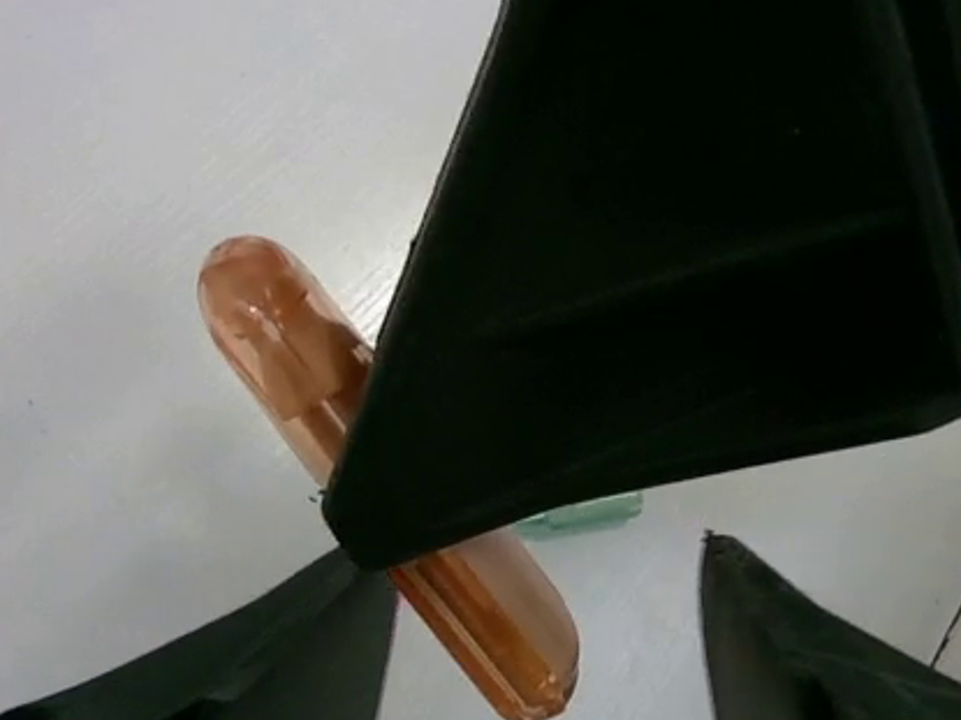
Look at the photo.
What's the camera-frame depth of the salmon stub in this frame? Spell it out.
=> five inches
